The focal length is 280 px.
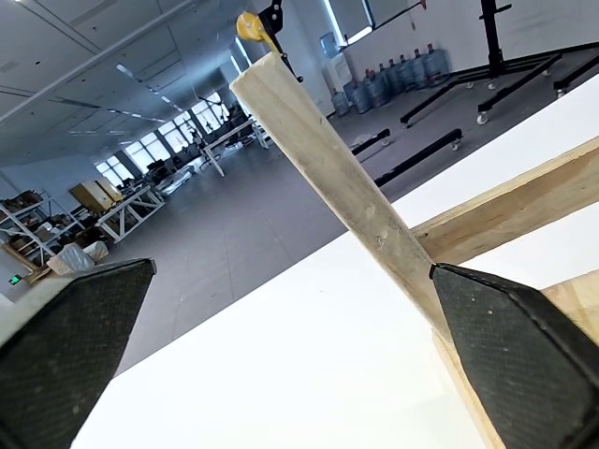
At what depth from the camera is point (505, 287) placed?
6.4cm

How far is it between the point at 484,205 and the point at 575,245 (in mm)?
193

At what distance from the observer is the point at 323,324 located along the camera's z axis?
0.309 meters

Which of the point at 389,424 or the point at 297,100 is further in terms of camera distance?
the point at 389,424

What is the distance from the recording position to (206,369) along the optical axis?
345 millimetres

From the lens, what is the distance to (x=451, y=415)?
0.188m

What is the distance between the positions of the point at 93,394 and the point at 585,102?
595 mm

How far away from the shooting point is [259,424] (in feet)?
0.829

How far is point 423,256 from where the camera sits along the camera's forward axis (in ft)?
0.390

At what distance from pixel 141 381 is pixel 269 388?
222 mm

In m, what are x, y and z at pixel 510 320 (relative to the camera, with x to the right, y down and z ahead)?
(0.045, 0.016, 0.061)

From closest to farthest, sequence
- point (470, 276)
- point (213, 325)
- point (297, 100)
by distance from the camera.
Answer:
1. point (470, 276)
2. point (297, 100)
3. point (213, 325)

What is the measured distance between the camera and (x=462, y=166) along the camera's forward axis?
415 millimetres

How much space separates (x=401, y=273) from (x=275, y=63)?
0.321ft

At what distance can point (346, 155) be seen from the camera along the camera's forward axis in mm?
121

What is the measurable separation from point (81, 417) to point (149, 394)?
361mm

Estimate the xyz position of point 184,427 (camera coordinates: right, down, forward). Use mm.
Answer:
(-117, 186, 291)

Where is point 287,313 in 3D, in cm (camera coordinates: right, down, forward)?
(-1.4, 8.5, 35.0)

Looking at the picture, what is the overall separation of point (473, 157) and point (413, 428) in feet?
1.258

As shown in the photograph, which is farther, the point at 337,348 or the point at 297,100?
the point at 337,348

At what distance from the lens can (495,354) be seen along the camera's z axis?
0.066m

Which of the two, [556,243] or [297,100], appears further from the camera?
[556,243]

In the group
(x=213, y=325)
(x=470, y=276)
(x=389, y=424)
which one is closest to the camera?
(x=470, y=276)
